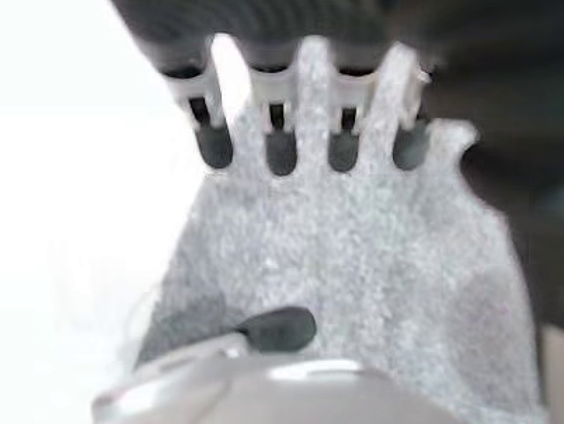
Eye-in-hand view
the spot at pixel [24, 13] camera depth = 29.3 inches
viewer distance to the spot at pixel [0, 75] = 28.2 inches
farther of the spot at pixel [533, 237] and the spot at pixel [260, 204] = the spot at pixel [260, 204]
the spot at pixel [59, 96] depth (from camera) = 28.0 inches
